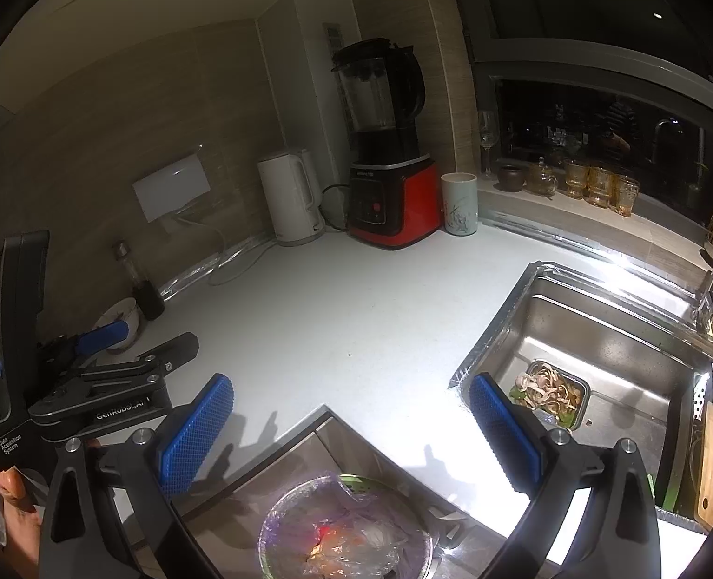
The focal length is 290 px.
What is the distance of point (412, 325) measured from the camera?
0.44 meters

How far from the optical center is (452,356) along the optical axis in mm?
375

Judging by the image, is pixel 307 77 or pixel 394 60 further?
pixel 307 77

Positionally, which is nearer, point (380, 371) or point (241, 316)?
point (380, 371)

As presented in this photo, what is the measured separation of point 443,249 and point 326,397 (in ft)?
1.35

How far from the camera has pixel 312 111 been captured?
2.045ft

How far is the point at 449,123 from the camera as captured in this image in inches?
23.19

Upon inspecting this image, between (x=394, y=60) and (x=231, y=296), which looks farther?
(x=231, y=296)

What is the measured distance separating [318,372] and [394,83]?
0.56 m

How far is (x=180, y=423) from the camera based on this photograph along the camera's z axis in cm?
7.3

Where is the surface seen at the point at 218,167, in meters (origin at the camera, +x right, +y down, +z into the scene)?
(-0.369, -0.332, 0.656)

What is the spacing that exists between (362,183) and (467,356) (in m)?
0.44

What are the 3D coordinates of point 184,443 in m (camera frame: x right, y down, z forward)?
(-0.054, 0.048, 0.068)

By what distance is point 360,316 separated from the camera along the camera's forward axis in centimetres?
47.8

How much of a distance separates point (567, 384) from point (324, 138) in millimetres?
816

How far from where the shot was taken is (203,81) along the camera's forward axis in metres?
0.52

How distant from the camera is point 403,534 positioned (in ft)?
1.04

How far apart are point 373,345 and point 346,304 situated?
0.11 metres

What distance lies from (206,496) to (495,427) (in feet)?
1.19

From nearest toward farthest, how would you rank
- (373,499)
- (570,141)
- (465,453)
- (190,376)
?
1. (465,453)
2. (373,499)
3. (190,376)
4. (570,141)

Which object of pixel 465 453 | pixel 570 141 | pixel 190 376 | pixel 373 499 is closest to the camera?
pixel 465 453

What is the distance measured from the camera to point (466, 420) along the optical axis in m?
0.29

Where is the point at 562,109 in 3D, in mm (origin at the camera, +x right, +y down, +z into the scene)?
(529, -462, 478)
